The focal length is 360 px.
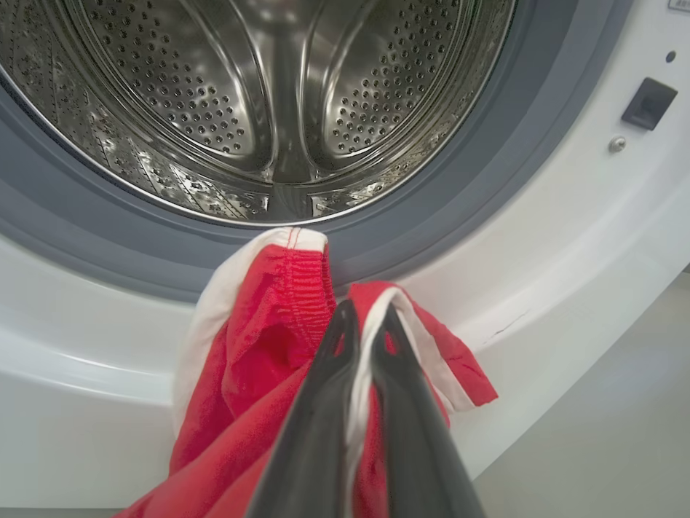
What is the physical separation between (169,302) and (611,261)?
269 mm

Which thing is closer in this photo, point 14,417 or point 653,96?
point 653,96

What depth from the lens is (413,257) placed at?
219 millimetres

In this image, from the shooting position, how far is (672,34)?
15.5 centimetres

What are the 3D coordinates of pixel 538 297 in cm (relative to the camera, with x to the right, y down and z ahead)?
(12.7, 2.5, 22.4)

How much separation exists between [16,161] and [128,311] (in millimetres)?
98

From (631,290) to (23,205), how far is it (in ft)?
1.15

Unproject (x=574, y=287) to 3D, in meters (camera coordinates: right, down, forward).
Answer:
(0.145, 0.018, 0.215)

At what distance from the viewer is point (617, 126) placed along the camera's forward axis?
17.9 cm

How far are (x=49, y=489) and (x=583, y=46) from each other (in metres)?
0.48

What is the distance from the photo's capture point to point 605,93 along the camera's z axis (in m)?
0.17

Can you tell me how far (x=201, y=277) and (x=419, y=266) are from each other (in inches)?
5.40

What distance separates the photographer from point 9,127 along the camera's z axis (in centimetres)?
19.5

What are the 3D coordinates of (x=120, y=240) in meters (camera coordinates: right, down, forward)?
(-0.133, -0.011, 0.216)

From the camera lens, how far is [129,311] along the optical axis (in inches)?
8.66

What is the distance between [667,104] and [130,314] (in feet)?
1.06

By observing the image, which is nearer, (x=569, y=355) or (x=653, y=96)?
(x=653, y=96)

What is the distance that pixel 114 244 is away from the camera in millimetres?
212

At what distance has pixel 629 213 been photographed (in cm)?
19.7

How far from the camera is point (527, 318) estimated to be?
0.755ft
